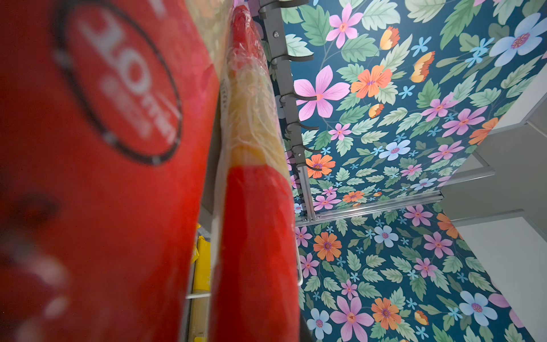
larger camera distance the surface at (339, 37) or the surface at (286, 117): the surface at (286, 117)
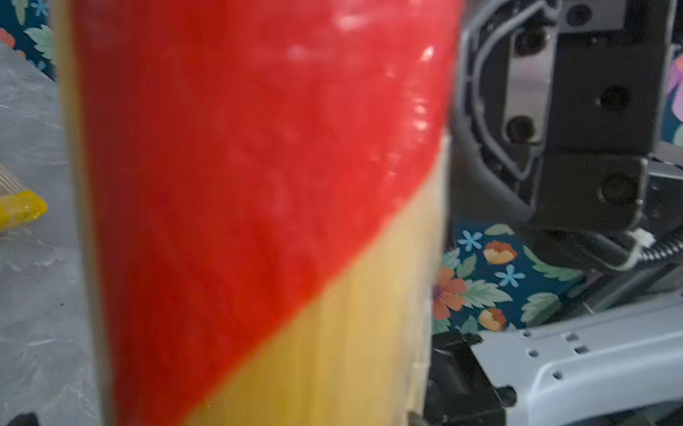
larger camera distance the surface at (457, 423) or the surface at (376, 284): the surface at (457, 423)
